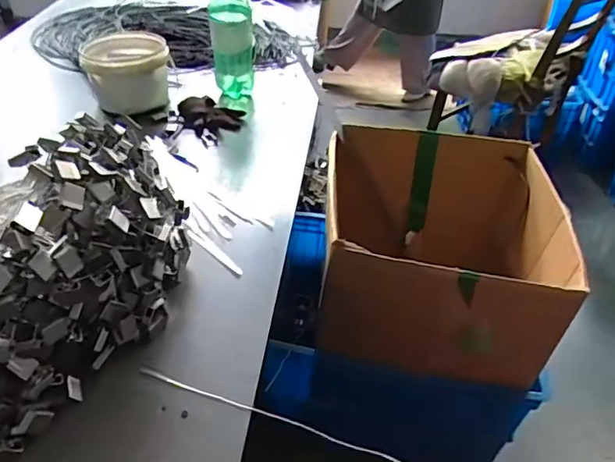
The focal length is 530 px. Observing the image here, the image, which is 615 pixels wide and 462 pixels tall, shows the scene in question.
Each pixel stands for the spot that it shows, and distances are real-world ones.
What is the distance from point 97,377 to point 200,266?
0.847 ft

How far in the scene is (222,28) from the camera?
1.315m

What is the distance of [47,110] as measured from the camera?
5.309ft

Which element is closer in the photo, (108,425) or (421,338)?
(108,425)

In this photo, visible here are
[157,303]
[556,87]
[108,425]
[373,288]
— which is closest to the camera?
[108,425]

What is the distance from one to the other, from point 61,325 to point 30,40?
1561mm

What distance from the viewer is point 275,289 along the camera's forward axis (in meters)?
0.928

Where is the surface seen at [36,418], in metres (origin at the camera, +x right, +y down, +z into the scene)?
(-0.339, 0.235, 0.660)

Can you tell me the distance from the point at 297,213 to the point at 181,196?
56.0 centimetres

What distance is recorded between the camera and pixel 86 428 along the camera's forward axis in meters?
0.683

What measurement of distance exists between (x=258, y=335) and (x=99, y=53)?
0.980 metres

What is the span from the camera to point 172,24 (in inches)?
74.84

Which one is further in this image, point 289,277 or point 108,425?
point 289,277

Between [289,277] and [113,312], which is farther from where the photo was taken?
[289,277]

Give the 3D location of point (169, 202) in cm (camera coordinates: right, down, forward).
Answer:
(-20.2, -4.2, 77.6)

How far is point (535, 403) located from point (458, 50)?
1.567 meters

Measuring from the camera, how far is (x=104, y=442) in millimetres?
678

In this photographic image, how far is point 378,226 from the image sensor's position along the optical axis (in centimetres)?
146.5

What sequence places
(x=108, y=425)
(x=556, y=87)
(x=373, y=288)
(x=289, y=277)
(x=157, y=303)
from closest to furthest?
(x=108, y=425)
(x=157, y=303)
(x=373, y=288)
(x=289, y=277)
(x=556, y=87)

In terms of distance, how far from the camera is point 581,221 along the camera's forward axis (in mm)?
2545

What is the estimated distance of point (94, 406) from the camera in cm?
70.5

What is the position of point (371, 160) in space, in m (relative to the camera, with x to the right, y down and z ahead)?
(0.165, -0.181, 1.354)

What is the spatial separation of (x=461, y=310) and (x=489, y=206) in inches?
18.98
